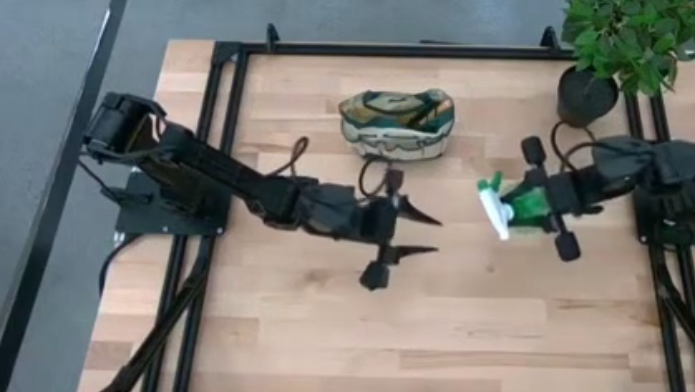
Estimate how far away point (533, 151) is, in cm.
77.9
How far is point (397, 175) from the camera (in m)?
0.831
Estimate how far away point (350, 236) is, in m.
0.803
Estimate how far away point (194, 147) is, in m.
0.702
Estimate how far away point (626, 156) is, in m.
0.689
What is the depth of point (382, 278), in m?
0.786
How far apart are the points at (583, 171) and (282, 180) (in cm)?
44.1
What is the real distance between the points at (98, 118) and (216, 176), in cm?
16.2
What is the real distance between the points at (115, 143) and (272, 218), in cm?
23.2
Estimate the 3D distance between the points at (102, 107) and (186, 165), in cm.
13.3
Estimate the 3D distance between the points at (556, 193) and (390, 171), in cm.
26.2
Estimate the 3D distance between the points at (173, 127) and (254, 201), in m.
0.155
